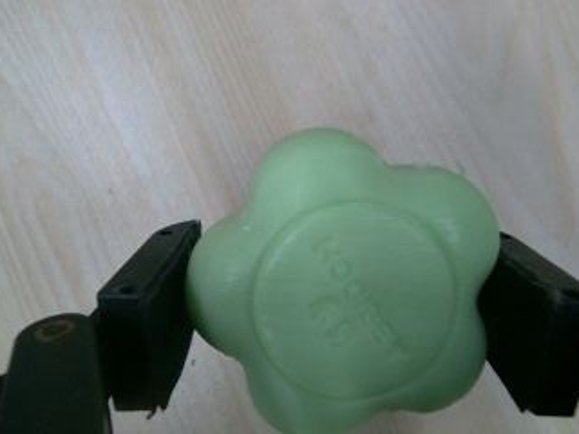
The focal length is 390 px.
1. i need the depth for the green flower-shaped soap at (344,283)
0.07 m
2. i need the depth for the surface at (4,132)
0.14 m
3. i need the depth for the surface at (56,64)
0.14 m
